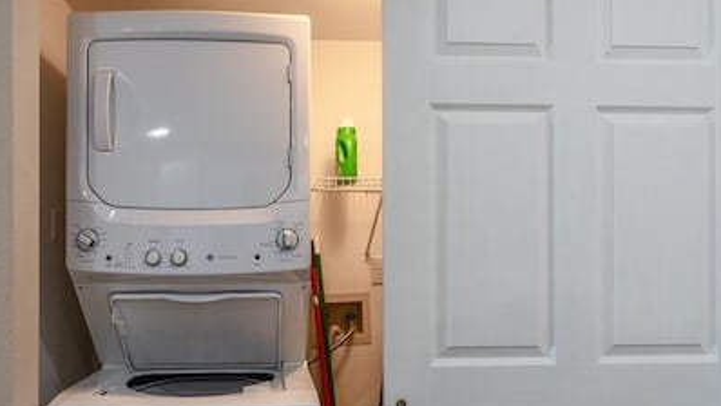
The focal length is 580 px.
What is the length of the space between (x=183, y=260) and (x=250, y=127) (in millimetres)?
422

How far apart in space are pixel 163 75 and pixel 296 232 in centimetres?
58

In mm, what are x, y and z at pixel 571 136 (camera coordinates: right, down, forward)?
(521, -161, 1537)

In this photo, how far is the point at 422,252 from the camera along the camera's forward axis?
146cm

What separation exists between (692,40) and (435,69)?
67cm

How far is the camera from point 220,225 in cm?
159

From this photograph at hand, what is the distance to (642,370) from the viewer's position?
4.99ft

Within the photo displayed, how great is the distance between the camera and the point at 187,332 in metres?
1.74

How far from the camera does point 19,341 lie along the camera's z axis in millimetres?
1274

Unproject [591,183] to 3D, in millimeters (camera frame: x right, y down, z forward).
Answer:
(573, -43, 1538)

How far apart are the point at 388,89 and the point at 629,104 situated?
61 centimetres

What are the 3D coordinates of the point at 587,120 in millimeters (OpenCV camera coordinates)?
(563, -202, 1548)

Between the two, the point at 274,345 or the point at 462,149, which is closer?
the point at 462,149

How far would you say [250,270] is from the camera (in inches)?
63.0

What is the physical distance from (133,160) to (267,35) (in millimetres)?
521

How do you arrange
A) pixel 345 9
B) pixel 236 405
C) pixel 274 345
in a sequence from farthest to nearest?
pixel 345 9 → pixel 274 345 → pixel 236 405

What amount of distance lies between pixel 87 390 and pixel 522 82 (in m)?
1.45

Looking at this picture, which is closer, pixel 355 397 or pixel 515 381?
pixel 515 381

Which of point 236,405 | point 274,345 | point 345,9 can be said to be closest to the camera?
point 236,405

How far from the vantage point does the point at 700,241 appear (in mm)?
1574

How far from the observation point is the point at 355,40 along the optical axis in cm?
257

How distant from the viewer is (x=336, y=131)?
98.6 inches

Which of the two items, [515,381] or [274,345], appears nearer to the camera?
[515,381]
